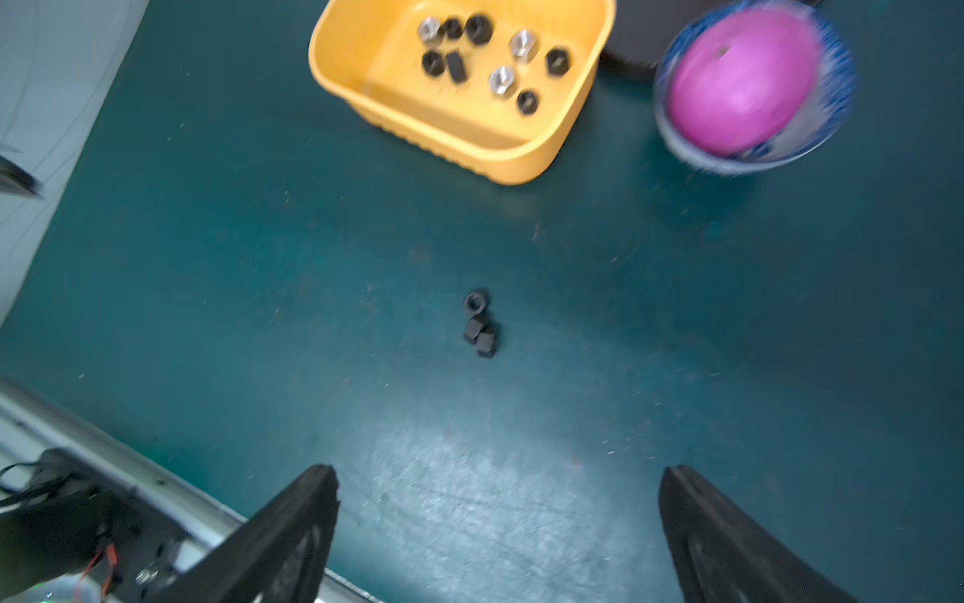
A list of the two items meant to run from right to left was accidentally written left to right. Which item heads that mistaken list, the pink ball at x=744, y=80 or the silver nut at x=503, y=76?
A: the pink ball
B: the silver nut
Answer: B
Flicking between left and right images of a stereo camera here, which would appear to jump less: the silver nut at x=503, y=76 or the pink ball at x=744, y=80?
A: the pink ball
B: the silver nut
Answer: B
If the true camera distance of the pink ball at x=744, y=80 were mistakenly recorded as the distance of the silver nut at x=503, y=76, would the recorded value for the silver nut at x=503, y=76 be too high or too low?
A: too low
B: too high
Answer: A
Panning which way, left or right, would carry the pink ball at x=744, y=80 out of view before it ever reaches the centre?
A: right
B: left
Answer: B
